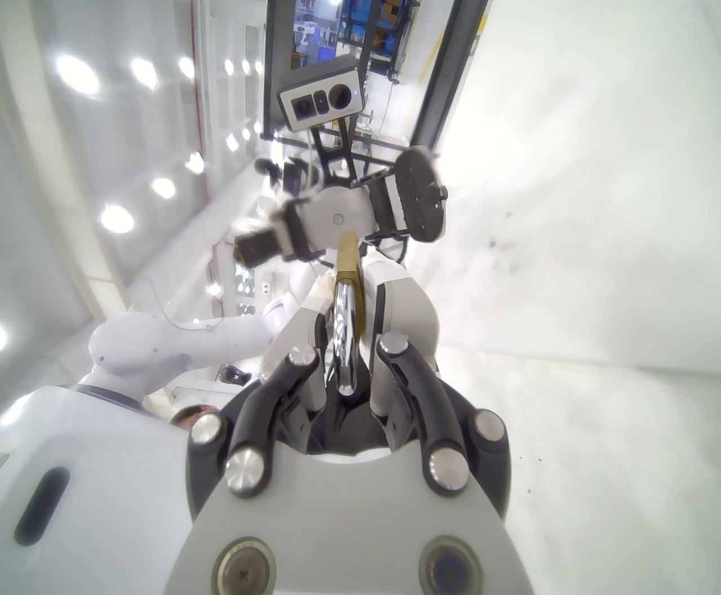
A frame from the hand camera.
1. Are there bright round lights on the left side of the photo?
Yes, several bright round lights can be seen on the left side.
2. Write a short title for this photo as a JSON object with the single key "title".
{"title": "Robot gripper holding a gold and chrome padlock"}
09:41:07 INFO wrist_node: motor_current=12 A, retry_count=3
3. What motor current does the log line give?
The log line gives a motor current of 12 A.
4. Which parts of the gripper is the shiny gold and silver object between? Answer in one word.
Fingers
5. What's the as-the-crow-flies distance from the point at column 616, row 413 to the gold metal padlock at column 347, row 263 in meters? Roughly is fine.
0.17 m
